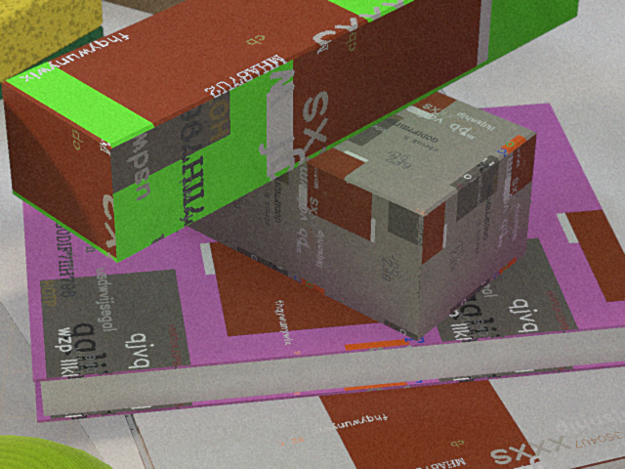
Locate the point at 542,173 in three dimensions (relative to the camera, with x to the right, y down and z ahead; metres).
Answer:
(0.075, -0.020, 0.612)

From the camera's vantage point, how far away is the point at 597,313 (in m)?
0.552

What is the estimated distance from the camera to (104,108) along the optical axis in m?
0.486

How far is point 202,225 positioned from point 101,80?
0.093 m

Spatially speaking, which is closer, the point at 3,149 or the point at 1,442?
the point at 1,442

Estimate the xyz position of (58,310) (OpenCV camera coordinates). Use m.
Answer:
(-0.074, 0.022, 0.551)

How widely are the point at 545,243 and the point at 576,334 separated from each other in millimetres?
41

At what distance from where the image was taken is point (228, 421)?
536 mm

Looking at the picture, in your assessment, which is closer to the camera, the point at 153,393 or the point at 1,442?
the point at 1,442

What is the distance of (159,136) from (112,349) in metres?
0.080

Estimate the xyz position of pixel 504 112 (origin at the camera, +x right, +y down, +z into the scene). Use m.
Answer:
(0.066, -0.042, 0.643)

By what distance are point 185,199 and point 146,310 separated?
0.061 m

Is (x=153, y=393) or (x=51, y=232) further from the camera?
(x=51, y=232)

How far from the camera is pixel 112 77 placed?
1.637 feet

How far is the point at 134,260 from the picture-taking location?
57.1 centimetres

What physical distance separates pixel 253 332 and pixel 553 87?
214 millimetres

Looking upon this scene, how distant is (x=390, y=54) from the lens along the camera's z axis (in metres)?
0.540

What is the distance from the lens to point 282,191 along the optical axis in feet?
1.797

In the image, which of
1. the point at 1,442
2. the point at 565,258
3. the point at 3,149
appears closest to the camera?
the point at 1,442

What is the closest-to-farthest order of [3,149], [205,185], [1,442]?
[1,442], [205,185], [3,149]

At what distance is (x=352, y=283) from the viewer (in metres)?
0.546

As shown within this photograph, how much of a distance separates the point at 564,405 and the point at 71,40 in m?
0.269

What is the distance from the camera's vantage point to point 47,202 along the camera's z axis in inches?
19.92
